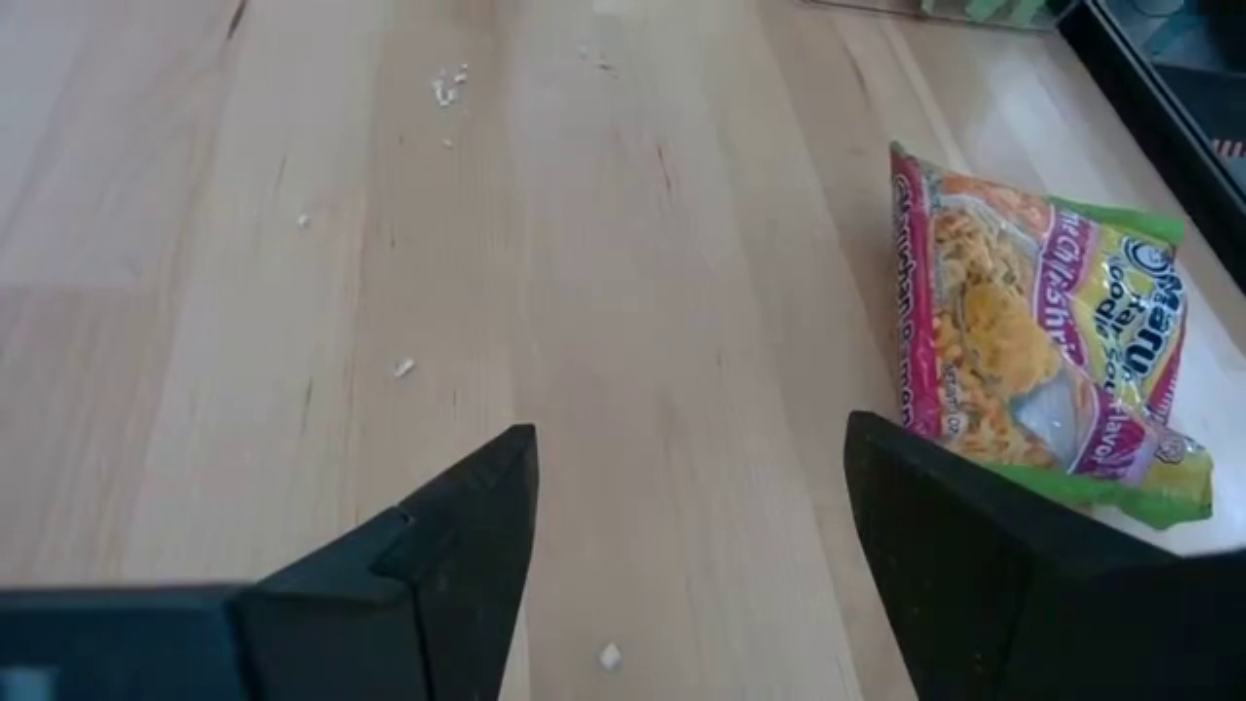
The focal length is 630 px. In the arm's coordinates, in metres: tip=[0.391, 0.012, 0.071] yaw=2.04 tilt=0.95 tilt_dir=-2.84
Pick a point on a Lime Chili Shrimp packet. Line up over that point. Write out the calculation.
Lime Chili Shrimp packet: pixel (1040, 283)
Where the gripper would land: (593, 568)
Error right in the picture ≈ 0.144 m
Error up in the picture ≈ 0.091 m
Picture right, in the arm's axes = (cos(yaw), sin(yaw)) = (cos(2.04), sin(2.04)) = (-0.452, 0.892)
Picture up, in the arm's axes = (-sin(yaw), cos(yaw)) = (-0.892, -0.452)
Move = error right × picture right + error up × picture up = 0.144 × (-0.452, 0.892) + 0.091 × (-0.892, -0.452) = (-0.146, 0.087) m
New position = tip + move = (0.391, 0.012) + (-0.146, 0.087) = (0.245, 0.099) m
Distance to move = √((-0.146)² + 0.087²) = 0.170 m
Already lined up (within 0.02 m)? 0.170 ≥ 0.02, so no
